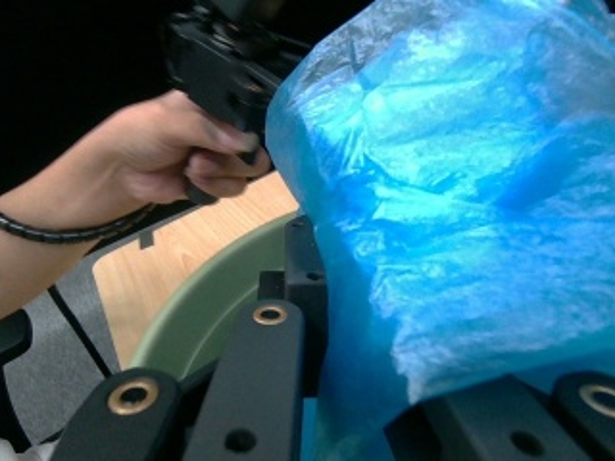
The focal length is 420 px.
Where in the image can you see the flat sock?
Not in view

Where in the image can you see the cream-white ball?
Not in frame

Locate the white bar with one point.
Not in view

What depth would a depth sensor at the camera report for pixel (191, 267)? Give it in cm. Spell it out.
Fifty-five centimetres

